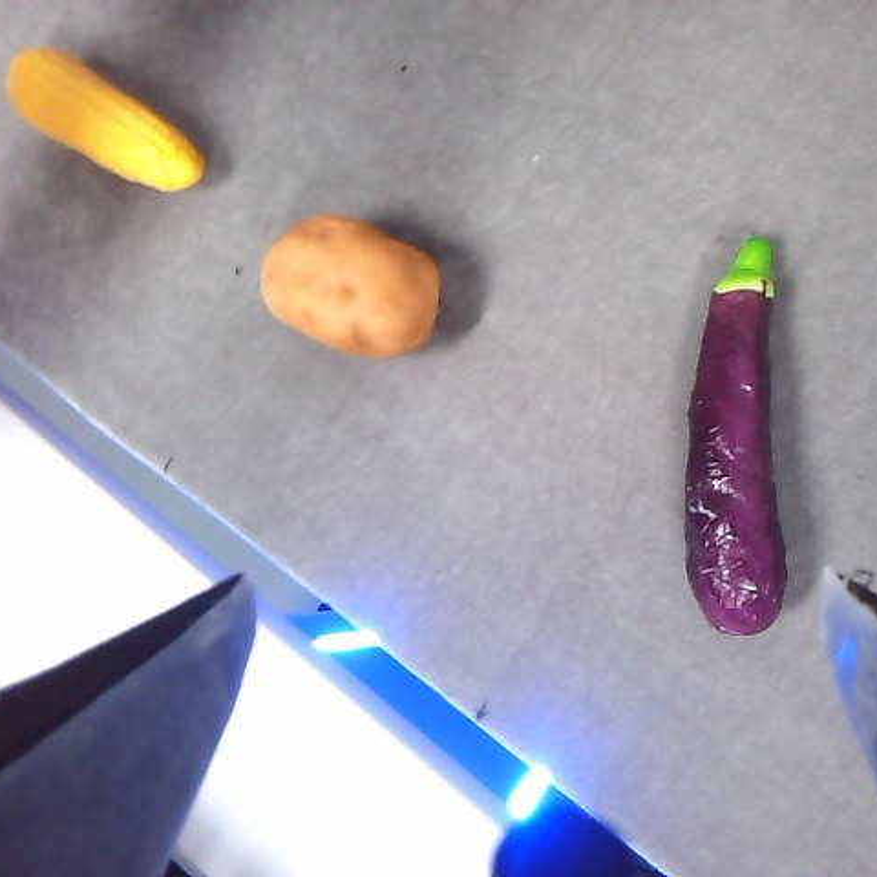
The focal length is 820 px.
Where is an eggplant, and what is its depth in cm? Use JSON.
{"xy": [735, 448], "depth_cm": 34.2}
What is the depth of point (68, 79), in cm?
44.3
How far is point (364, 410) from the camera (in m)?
0.42
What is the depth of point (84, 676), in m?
0.08
